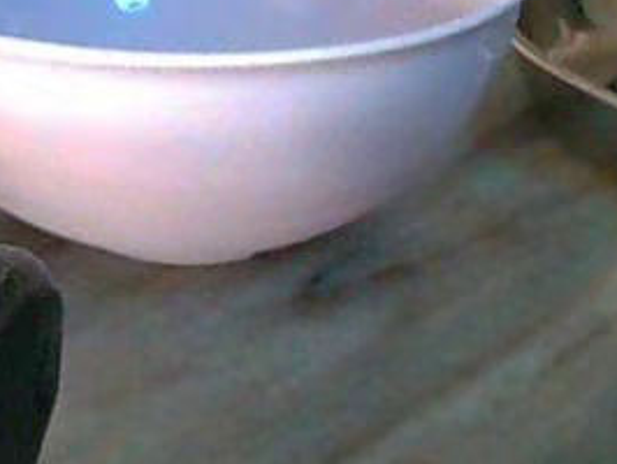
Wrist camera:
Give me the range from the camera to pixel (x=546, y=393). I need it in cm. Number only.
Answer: 16.6
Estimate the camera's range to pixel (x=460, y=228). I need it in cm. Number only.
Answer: 20.7
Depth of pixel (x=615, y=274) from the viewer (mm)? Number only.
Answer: 197
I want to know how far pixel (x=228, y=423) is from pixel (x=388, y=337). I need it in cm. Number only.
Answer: 3.7
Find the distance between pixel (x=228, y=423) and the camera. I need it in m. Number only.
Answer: 0.153
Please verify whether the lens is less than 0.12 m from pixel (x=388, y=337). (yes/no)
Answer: No.
